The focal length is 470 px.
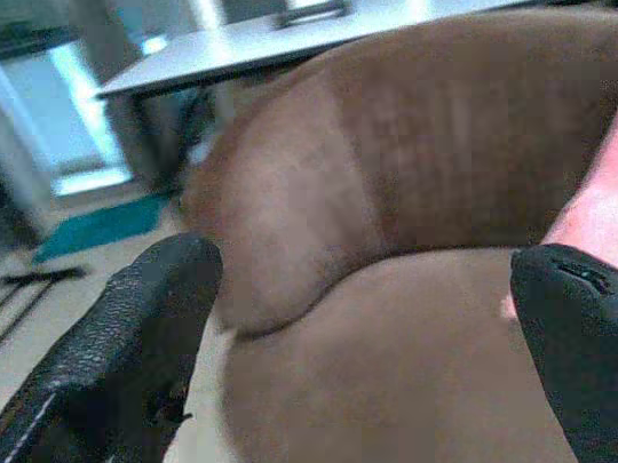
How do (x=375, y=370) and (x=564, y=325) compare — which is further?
(x=375, y=370)

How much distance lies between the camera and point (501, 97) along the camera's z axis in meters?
0.681

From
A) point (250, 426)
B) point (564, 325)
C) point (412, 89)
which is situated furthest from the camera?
point (412, 89)

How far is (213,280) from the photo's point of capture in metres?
0.103

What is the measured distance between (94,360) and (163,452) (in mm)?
23

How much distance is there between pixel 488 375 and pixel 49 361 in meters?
0.565

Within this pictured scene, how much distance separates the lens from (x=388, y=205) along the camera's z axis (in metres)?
0.760

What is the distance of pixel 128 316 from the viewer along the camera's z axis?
6.7 centimetres

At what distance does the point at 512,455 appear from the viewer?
1.544 ft

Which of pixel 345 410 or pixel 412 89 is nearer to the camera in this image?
pixel 345 410

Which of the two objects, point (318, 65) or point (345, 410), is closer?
point (345, 410)

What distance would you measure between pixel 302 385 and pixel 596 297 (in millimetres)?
573

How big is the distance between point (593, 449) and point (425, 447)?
46.9 centimetres

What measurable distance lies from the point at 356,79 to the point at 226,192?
10.99 inches

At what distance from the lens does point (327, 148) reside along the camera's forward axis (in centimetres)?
72.8

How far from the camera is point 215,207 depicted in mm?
657

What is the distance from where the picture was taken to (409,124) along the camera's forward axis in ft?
2.375

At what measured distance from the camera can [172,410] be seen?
79 millimetres

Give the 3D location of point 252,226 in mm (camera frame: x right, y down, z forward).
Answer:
(-79, -6, 664)

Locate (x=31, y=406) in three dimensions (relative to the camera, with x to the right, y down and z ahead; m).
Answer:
(-0.040, 0.025, 0.068)

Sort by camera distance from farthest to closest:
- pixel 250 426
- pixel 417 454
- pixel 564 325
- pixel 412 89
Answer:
1. pixel 412 89
2. pixel 250 426
3. pixel 417 454
4. pixel 564 325

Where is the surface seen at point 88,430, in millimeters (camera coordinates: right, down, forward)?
(-34, 30, 72)

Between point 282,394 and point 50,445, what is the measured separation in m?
0.567
